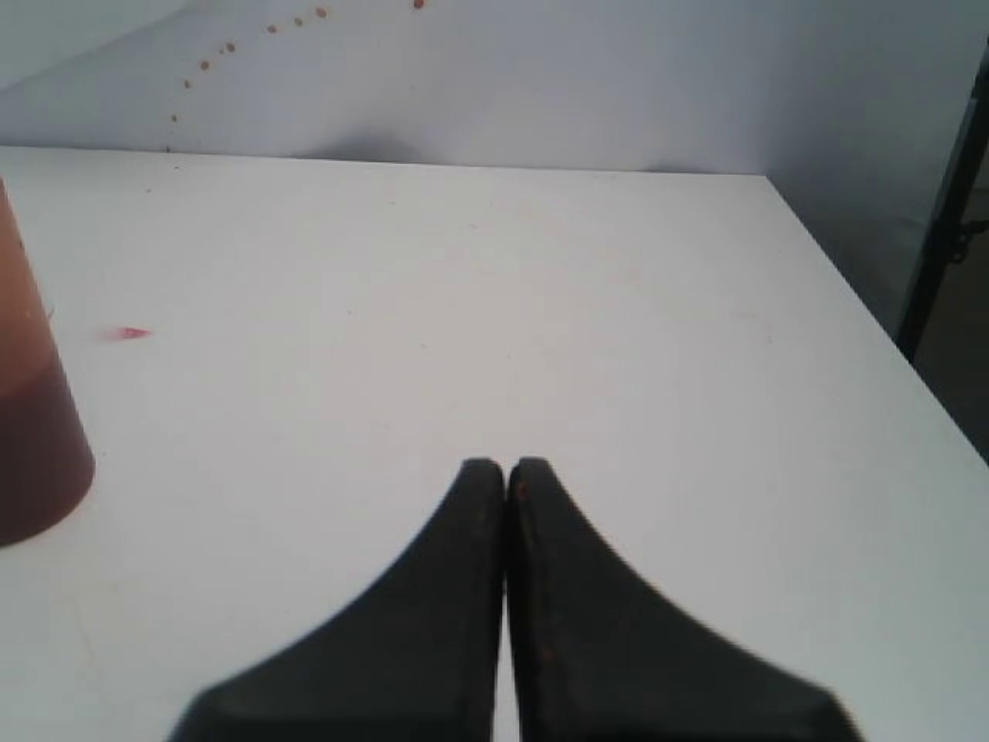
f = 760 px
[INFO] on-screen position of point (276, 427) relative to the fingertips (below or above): Above
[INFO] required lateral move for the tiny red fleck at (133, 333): Left
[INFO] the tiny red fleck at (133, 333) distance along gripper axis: 34 cm
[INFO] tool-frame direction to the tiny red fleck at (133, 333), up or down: Down
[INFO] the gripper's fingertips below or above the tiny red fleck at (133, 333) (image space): Below
